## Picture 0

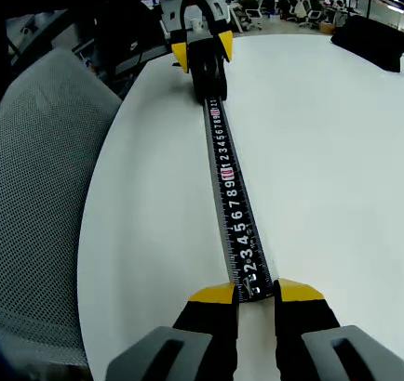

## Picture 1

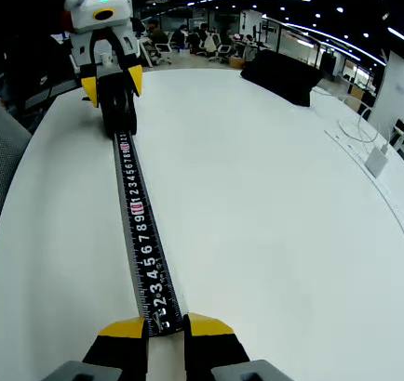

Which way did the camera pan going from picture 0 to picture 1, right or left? right
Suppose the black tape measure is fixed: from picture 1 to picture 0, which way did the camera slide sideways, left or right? left
